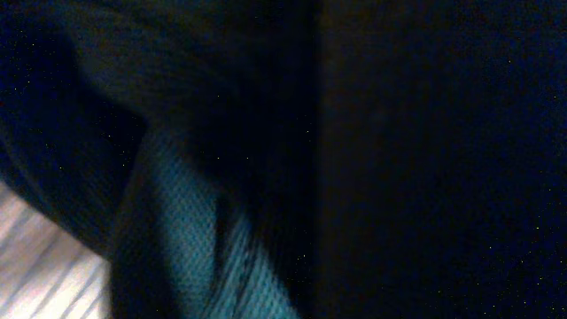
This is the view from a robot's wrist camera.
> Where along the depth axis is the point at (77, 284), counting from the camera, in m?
0.086 metres
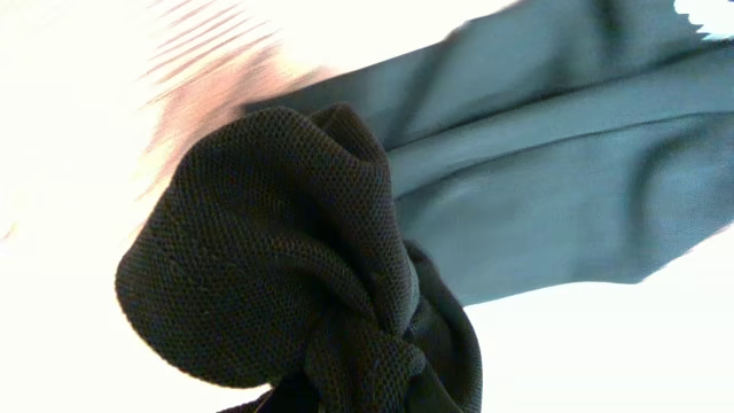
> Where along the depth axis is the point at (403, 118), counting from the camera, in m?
0.186 metres
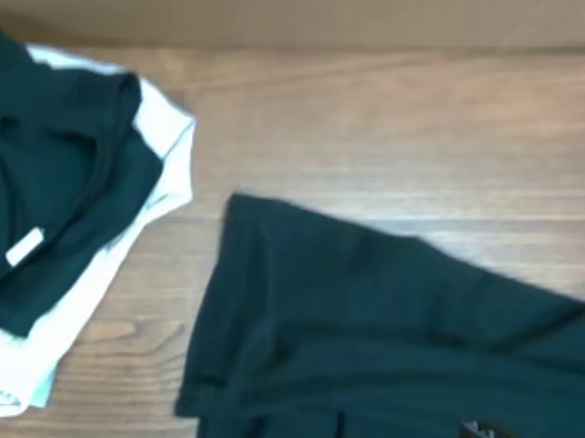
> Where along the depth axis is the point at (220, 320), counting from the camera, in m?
0.486 metres
